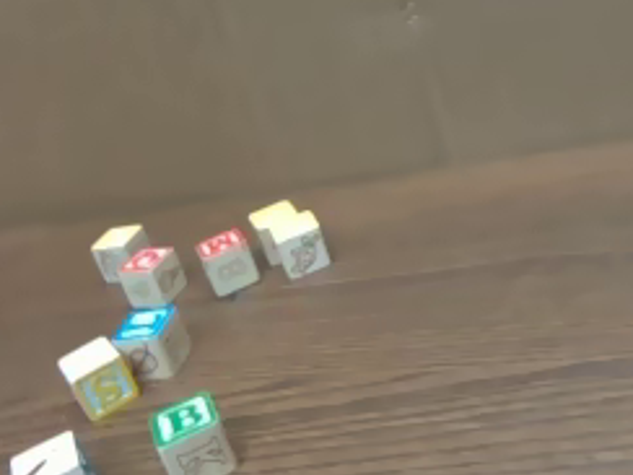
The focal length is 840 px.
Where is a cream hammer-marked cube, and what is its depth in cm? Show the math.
Position in the image: (151, 338)
Endpoints: (137, 310), (170, 375)
Apparent span = √((170 − 137)² + (375 − 310)²) = 73 px
True span ≈ 4.4 cm
Distance from the camera = focal length × true span / apparent span = 840 × 4.4 / 73 = 50.6 cm
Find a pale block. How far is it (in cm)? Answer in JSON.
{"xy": [226, 253], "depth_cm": 54.8}
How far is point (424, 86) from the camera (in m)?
0.633
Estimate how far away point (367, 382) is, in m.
0.433
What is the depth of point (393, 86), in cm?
63.9
